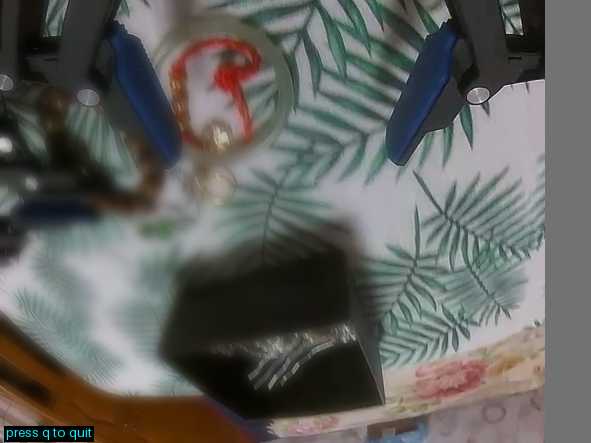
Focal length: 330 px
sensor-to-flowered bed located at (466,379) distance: 876 millimetres
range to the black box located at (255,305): 185 millimetres
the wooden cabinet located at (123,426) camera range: 1128 millimetres
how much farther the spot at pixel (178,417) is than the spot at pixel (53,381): 491 millimetres
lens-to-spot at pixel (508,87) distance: 122 millimetres
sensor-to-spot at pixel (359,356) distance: 249 millimetres
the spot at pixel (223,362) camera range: 250 millimetres
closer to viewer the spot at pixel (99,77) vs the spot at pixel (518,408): The spot at pixel (99,77)
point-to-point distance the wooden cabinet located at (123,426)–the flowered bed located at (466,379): 1424 millimetres
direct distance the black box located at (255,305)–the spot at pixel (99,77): 148 millimetres
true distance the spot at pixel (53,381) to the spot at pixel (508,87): 1455 millimetres
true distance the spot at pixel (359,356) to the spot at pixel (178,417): 1602 millimetres
